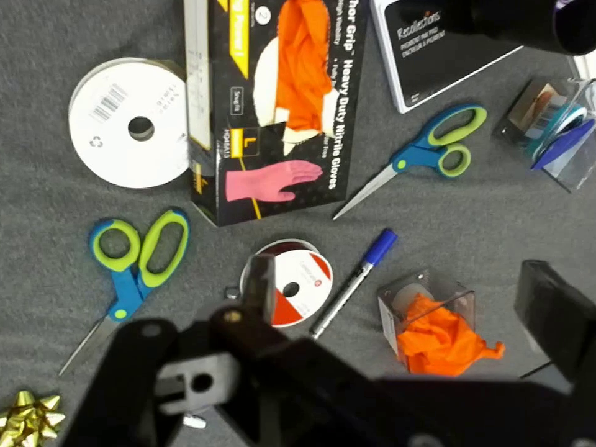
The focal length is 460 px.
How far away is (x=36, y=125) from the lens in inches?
13.88

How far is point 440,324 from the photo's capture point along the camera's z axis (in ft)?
1.758

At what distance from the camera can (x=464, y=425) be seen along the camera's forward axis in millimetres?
82

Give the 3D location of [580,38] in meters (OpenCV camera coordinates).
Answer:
(0.245, -0.161, 0.387)

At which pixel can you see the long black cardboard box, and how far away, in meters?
[278, 111], 0.347 meters

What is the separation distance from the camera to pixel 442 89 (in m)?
0.465

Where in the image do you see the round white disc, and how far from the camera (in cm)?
(116, 127), 35.3 cm

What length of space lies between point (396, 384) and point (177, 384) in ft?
0.175

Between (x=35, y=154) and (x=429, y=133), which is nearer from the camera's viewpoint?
(x=35, y=154)

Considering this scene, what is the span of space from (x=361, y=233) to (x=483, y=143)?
18.0 cm

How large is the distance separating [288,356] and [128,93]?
12.16 inches

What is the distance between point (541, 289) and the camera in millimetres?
142

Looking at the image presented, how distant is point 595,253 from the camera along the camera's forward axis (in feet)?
2.410

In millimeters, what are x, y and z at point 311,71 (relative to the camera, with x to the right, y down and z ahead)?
(11, -116, 346)

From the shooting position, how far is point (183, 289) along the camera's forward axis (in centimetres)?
46.5

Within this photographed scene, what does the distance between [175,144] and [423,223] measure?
31.4 cm

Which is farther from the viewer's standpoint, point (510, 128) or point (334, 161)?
point (510, 128)

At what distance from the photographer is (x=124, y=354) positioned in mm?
99
